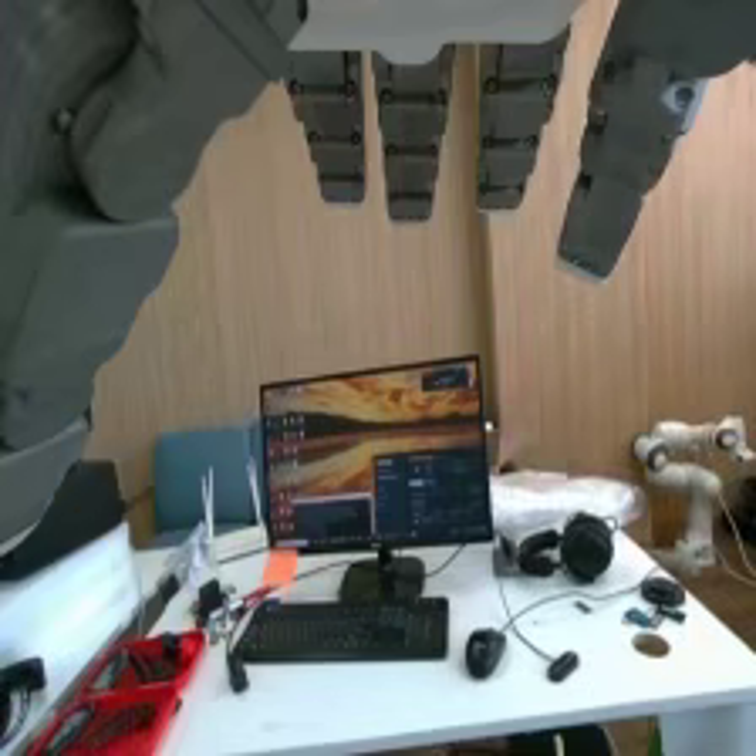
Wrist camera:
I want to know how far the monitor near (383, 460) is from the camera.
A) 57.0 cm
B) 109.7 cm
B) 109.7 cm
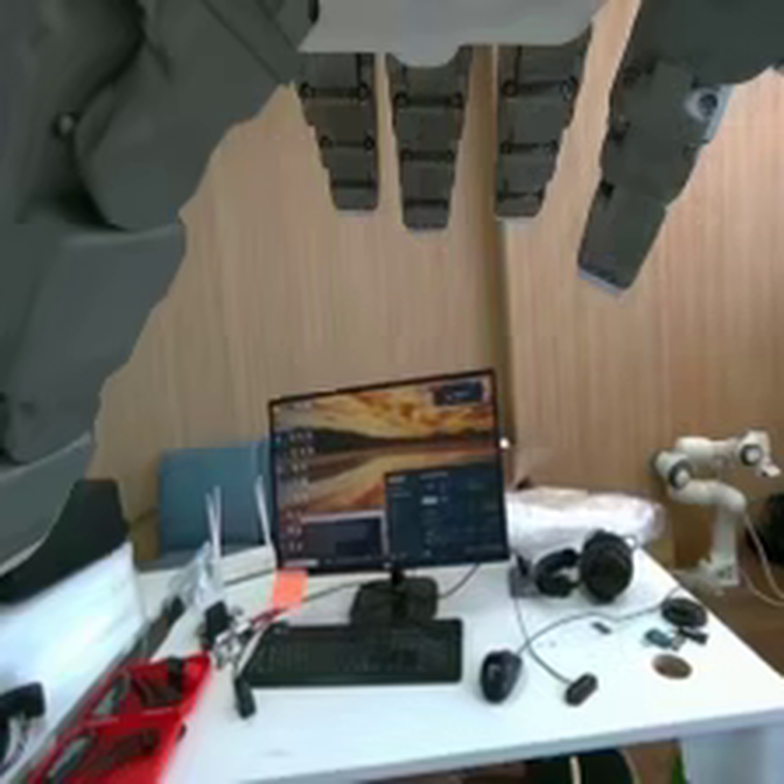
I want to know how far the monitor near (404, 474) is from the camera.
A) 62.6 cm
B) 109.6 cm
B) 109.6 cm
